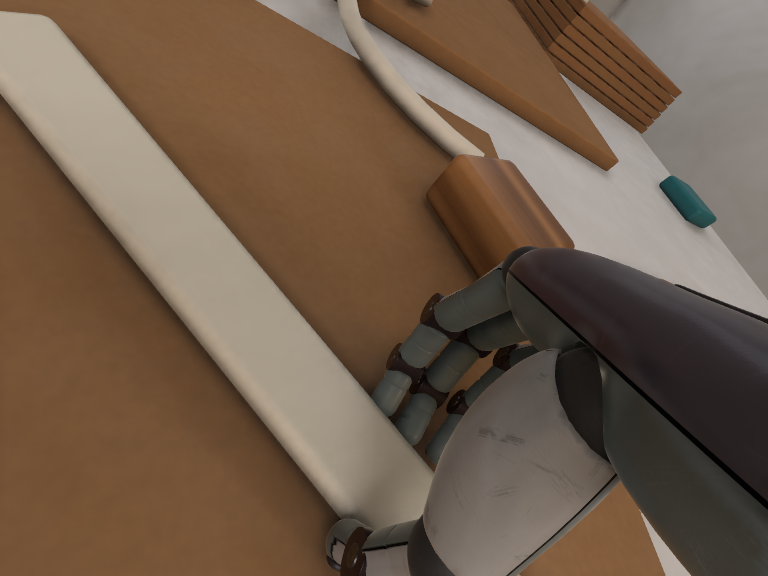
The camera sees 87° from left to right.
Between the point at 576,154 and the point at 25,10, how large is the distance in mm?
803

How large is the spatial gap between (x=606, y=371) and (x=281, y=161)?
0.796 ft

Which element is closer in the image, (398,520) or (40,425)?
(40,425)

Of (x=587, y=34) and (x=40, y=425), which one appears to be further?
(x=587, y=34)

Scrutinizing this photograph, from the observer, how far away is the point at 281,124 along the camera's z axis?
0.289m

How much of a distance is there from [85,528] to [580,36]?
1426 millimetres

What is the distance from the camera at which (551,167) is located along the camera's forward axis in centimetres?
65.2

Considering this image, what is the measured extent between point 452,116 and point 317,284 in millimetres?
341

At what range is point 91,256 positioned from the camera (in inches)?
6.64

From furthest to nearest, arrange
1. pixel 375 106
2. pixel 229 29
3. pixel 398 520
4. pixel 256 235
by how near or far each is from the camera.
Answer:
pixel 375 106, pixel 229 29, pixel 256 235, pixel 398 520

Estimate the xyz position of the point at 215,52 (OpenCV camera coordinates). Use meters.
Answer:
(-0.123, -0.171, 0.296)

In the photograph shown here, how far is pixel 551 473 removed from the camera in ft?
0.245

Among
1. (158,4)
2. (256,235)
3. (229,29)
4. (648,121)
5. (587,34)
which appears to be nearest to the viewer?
(256,235)

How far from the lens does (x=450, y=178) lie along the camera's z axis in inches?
12.23

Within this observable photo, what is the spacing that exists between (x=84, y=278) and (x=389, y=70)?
0.339 m

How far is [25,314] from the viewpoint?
14.5cm

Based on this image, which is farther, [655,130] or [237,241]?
[655,130]

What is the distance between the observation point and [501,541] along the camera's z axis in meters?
0.081

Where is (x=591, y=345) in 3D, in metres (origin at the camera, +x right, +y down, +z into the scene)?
(0.040, 0.011, 0.078)

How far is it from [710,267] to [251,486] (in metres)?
1.014

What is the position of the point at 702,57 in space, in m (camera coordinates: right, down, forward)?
(1.585, -1.147, 2.022)

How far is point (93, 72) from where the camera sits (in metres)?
0.207

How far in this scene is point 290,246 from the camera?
0.230 meters
